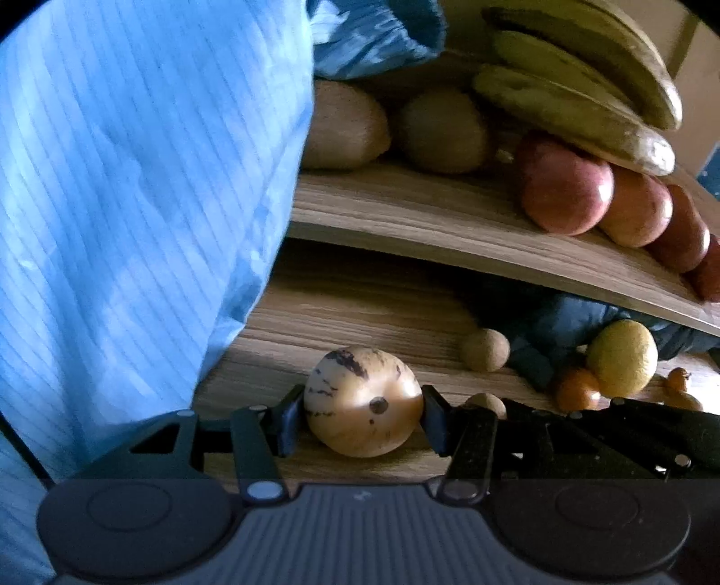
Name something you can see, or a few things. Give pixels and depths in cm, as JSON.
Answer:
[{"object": "blue sleeve", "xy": [135, 203], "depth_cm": 7.3}]

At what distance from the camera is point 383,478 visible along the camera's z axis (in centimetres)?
15.2

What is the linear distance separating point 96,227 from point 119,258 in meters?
0.012

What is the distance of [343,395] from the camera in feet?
0.408

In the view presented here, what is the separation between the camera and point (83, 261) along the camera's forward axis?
0.069m

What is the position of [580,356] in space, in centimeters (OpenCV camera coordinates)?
(14.7, 3.0, 18.9)

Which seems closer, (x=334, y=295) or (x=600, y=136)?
(x=600, y=136)

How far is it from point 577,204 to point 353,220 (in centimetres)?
11.5

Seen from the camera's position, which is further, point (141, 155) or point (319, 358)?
point (319, 358)

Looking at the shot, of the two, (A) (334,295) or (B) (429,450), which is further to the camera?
(A) (334,295)

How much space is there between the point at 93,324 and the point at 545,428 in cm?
13.3

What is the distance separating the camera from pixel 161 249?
80mm

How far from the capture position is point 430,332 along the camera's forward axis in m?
0.202

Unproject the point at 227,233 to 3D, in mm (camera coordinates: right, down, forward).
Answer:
(-42, -24, 96)

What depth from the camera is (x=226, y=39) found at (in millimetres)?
68

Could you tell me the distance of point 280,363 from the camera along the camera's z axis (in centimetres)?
17.7

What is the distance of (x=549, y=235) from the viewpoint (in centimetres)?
17.1

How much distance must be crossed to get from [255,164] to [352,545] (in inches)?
4.03
